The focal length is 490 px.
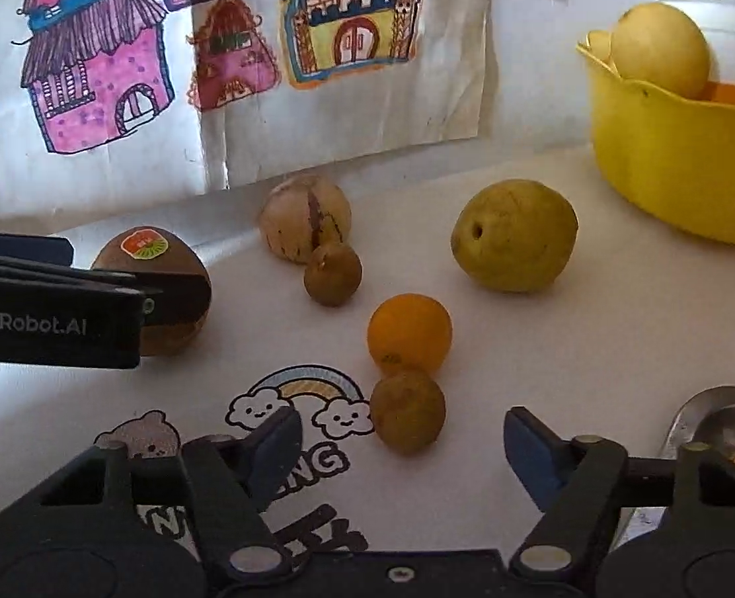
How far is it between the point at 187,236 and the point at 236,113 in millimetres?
75

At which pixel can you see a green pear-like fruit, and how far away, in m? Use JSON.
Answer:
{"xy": [513, 236], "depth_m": 0.202}

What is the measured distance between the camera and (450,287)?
0.239 metres

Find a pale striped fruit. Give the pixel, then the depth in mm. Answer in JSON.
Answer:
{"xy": [304, 219], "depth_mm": 238}

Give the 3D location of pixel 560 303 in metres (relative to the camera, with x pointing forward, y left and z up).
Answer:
(0.225, -0.092, -0.002)

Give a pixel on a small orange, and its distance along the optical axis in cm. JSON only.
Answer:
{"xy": [410, 332], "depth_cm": 18.0}

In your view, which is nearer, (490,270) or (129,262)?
(129,262)

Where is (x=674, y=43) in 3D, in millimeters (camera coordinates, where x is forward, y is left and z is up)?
(187, -150, 128)

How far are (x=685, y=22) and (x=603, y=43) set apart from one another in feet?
0.436

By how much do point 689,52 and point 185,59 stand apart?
25.1 cm

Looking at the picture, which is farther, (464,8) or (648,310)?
(464,8)

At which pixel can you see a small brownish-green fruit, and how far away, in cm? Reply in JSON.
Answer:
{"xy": [408, 411], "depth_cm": 15.9}

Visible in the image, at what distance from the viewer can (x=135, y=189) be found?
0.761ft

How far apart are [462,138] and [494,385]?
0.642 feet

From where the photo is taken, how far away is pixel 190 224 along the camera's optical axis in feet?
0.872

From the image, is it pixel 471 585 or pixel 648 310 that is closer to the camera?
pixel 471 585

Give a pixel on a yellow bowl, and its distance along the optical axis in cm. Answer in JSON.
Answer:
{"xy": [700, 173], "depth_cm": 21.8}

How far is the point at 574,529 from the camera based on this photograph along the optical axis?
0.060 m

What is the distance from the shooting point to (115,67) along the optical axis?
19.8 cm

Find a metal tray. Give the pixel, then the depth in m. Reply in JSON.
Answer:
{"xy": [720, 401], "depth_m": 0.157}

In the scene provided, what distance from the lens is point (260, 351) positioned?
0.210 metres

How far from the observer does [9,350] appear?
0.097 metres

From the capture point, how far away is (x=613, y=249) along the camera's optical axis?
257 mm
